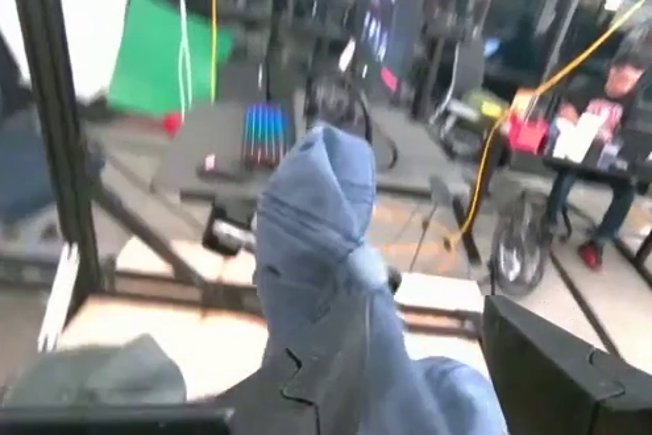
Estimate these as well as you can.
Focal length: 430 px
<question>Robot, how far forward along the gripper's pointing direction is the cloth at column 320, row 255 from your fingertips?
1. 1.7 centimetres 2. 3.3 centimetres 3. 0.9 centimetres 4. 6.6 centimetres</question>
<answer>4</answer>
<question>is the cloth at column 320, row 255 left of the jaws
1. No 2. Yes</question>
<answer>2</answer>
